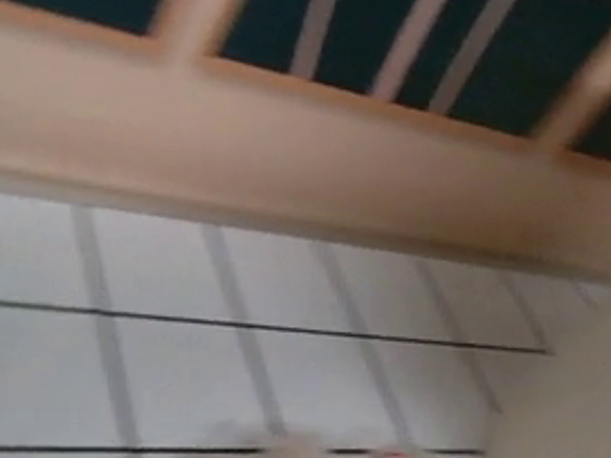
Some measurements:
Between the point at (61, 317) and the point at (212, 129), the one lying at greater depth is the point at (212, 129).
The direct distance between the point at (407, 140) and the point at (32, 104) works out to 296 millimeters.
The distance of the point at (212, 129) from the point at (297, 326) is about 157 millimeters.
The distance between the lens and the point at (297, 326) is 626 millimeters.
